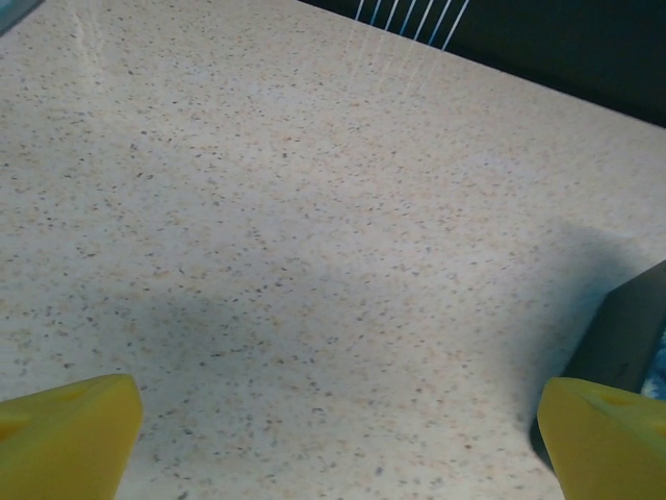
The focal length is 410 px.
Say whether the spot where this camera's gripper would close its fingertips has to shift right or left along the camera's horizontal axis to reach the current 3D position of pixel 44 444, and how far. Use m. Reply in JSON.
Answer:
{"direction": "left", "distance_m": 0.048}

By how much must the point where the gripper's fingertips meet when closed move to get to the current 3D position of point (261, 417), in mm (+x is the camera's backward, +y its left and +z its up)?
(-107, 37, -49)

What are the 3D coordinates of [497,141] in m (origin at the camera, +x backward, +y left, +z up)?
(-0.396, -0.162, 0.106)

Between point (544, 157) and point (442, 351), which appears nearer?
point (442, 351)

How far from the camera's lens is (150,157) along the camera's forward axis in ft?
0.889

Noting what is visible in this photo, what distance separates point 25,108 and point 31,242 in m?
0.109

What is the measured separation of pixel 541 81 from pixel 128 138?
49.1 centimetres

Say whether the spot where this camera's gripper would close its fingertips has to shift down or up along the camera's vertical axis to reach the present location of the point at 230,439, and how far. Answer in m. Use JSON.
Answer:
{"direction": "down", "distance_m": 0.056}

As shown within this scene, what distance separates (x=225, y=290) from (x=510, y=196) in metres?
0.257

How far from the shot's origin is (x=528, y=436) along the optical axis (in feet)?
0.761

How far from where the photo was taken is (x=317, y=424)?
0.674 feet

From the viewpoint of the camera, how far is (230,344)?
0.216m

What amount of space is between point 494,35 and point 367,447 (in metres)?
0.476

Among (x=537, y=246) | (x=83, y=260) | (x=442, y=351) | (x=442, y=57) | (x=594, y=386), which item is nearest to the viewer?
(x=594, y=386)

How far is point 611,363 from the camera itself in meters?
0.220

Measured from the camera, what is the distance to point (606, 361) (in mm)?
227

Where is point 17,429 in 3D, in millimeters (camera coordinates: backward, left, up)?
(-70, 55, -31)

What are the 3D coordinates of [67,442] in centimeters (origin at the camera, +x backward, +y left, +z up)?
(-7.0, 4.7, -3.4)

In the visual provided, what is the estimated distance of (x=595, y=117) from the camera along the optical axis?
484 mm

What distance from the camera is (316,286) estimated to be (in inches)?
9.83

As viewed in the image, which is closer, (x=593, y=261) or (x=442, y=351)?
(x=442, y=351)

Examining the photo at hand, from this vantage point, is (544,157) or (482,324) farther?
(544,157)

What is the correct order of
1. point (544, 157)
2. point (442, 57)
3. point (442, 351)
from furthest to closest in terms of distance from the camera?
point (442, 57), point (544, 157), point (442, 351)

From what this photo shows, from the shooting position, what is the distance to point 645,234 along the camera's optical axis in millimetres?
376

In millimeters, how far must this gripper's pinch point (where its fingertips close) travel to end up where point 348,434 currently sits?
129

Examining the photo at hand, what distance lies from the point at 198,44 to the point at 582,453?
15.37 inches

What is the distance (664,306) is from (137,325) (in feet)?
0.919
